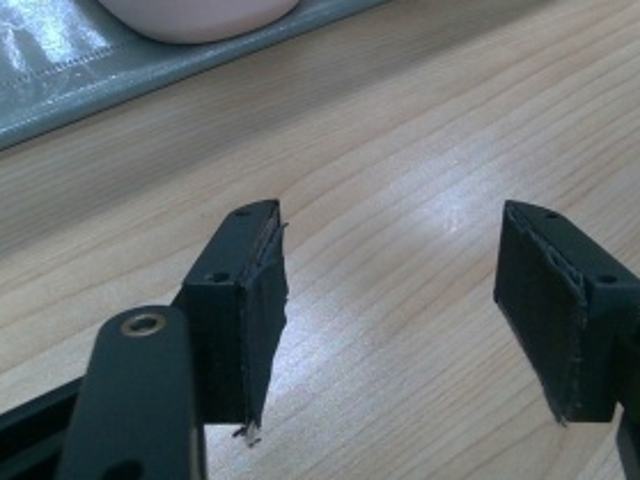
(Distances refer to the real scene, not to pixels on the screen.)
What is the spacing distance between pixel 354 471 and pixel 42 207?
0.14 m

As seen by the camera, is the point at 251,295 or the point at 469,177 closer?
the point at 251,295

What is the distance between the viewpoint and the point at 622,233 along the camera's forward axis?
202 mm

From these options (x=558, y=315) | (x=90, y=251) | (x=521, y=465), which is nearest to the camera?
(x=558, y=315)

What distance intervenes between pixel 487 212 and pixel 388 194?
0.04 meters

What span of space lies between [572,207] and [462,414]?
106 millimetres

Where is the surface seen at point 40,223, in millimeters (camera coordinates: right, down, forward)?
(-98, -6, 183)

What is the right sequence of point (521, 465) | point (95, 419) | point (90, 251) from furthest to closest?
point (90, 251)
point (521, 465)
point (95, 419)

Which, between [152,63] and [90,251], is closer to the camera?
[90,251]

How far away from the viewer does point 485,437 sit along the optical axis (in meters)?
0.16

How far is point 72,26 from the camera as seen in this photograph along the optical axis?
8.97 inches

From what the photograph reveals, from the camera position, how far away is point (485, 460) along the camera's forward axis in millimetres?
153

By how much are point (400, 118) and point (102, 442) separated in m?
0.19

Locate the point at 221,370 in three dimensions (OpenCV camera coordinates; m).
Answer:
(-0.016, 0.022, 0.083)

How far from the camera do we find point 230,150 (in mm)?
206

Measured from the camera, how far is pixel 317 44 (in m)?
0.24

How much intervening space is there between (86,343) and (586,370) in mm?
146

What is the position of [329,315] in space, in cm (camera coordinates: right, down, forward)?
(0.4, 2.6, 17.4)

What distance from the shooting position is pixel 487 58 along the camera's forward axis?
0.25m

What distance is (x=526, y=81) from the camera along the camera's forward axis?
0.801 ft

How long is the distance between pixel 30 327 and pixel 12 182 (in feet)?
0.19

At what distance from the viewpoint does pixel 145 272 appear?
0.18 m

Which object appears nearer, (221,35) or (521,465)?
(521,465)
